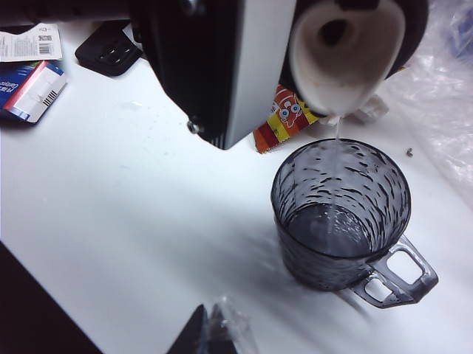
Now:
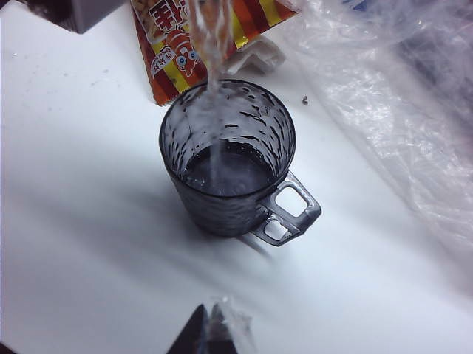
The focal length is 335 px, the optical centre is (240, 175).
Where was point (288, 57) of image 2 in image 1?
[391, 109]
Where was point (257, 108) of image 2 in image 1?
[365, 165]
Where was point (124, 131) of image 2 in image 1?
[227, 176]
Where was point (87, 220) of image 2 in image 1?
[191, 258]
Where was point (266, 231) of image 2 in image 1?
[367, 290]
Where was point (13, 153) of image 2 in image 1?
[134, 191]
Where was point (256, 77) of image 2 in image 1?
[356, 127]
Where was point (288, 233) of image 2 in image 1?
[394, 296]
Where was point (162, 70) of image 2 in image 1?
[266, 122]
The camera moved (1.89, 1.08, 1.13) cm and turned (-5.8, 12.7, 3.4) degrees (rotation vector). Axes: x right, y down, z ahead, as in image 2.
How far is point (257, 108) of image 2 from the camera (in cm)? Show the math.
In image 1: (365, 165)
Lens distortion: small
Without the rotation = (365, 165) rotated by (5.8, -12.7, -3.4) degrees = (285, 127)
Disparity in x = 285 - 257 = 28 px
Pixels from centre = 285 - 240 = 45 px
Depth = (focal length * move right - pixels from centre * move ahead) / disparity = (335 * 1.89 - 45 * 1.13) / 28 = (633.15 - 50.85) / 28 = 582.3 / 28 = 20.8 cm
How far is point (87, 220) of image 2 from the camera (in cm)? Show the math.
In image 1: (191, 258)
Lens distortion: small
Without the rotation = (191, 258) rotated by (5.8, -12.7, -3.4) degrees = (117, 231)
Disparity in x = 117 - 87 = 30 px
Pixels from centre = 117 - 240 = -123 px
Depth = (focal length * move right - pixels from centre * move ahead) / disparity = (335 * 1.89 - (-123) * 1.13) / 30 = (633.15 - (-138.99)) / 30 = 772.14 / 30 = 25.7 cm
